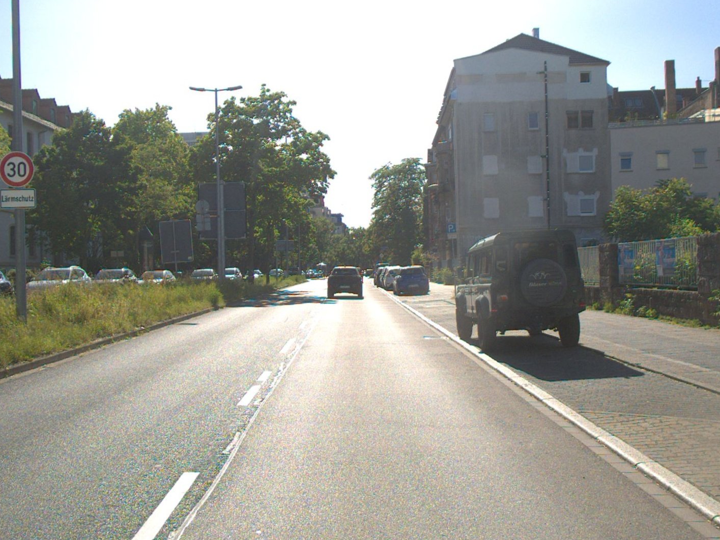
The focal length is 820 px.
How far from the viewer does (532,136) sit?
7275 cm

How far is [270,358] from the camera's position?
13.7 m

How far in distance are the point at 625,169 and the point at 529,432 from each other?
69.0 m

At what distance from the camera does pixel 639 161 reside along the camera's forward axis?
2835 inches

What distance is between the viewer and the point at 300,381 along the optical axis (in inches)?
433

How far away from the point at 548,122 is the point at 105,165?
38.6m

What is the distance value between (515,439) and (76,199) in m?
49.7

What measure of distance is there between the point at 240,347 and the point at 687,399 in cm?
889

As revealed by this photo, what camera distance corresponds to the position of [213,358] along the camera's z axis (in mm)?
13712

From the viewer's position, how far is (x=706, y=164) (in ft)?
232

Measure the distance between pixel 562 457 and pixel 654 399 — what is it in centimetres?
281

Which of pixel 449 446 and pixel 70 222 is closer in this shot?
pixel 449 446

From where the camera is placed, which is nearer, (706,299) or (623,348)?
(623,348)

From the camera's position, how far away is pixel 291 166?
47516mm

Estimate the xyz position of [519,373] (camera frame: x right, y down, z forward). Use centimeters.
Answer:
(228, 140, 1169)

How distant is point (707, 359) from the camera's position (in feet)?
38.4

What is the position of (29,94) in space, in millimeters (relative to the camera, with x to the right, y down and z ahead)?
(-29226, -14728, 72704)

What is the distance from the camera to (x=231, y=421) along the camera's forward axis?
8.08m

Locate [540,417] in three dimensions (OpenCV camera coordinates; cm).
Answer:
(186, 145, 849)

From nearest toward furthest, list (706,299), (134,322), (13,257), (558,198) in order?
1. (706,299)
2. (134,322)
3. (13,257)
4. (558,198)

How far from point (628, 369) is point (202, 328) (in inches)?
461

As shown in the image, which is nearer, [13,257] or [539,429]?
[539,429]

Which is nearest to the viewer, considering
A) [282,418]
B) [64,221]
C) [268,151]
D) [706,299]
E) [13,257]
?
[282,418]
